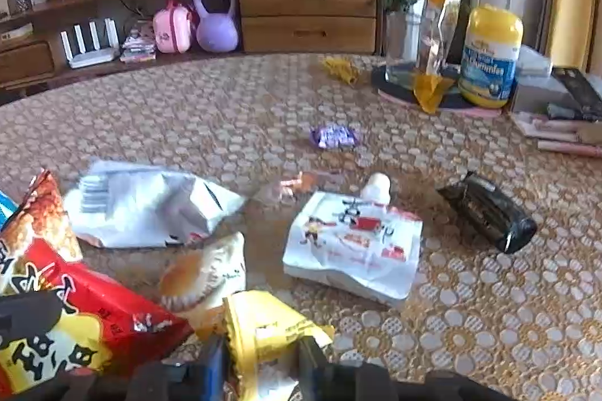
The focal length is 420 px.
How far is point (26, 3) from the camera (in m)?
1.488
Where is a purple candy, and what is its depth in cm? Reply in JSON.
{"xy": [335, 138], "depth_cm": 34.8}
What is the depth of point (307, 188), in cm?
30.4
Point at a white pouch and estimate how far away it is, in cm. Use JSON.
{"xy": [357, 245], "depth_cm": 21.5}
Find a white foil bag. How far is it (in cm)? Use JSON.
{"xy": [153, 206], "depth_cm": 26.8}
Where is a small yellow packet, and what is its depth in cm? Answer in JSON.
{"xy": [266, 336], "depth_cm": 13.3}
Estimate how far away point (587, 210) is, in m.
0.278
